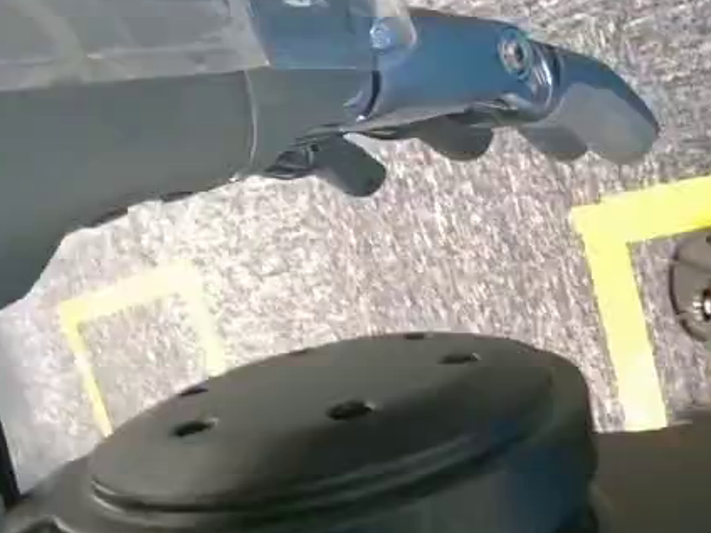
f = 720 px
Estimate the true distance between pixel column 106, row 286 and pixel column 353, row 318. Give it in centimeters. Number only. 60.4
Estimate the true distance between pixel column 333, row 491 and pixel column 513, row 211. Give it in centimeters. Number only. 58.7
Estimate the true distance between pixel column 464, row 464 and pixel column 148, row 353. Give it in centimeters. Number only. 120.7
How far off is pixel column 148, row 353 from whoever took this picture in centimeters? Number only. 127.1
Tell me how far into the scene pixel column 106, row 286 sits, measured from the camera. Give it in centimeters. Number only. 132.0
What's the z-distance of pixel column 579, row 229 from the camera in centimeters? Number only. 63.0
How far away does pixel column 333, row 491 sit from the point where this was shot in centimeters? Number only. 12.0
